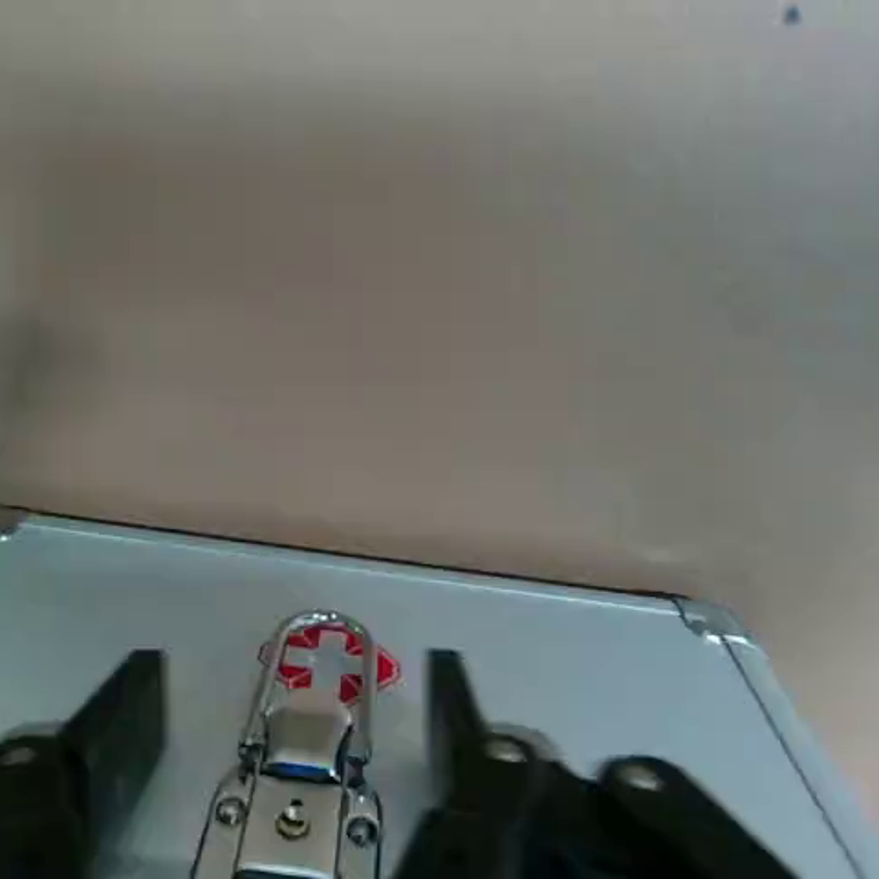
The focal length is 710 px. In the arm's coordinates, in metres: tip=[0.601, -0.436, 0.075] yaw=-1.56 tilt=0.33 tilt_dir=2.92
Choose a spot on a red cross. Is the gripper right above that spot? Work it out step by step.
Red cross: at (325, 667)
Going straight down, the gripper lands at: (298, 680)
Offset right in the picture ≈ 0.005 m
Offset up in the picture ≈ -0.006 m
Picture right, in the arm's axes = (cos(yaw), sin(yaw)) = (cos(-1.56), sin(-1.56)) = (0.011, -1.000)
Picture up, in the arm's axes = (-sin(yaw), cos(yaw)) = (1.000, 0.011)
Move = offset right × picture right + offset up × picture up = 0.005 × (0.011, -1.000) + (-0.006) × (1.000, 0.011) = (-0.006, -0.005) m
New position = tip + move = (0.601, -0.436) + (-0.006, -0.005) = (0.595, -0.441) m
Length of the move = √((-0.006)² + (-0.005)²) = 0.008 m
Lined up (within 0.02 m)? 0.008 < 0.02, so yes
